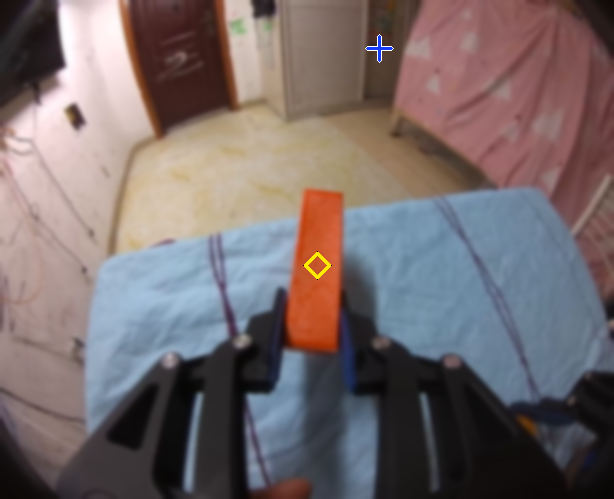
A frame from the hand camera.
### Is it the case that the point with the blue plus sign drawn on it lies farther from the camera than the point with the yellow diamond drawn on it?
Yes

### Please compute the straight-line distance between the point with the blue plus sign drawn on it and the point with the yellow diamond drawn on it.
2.42 meters

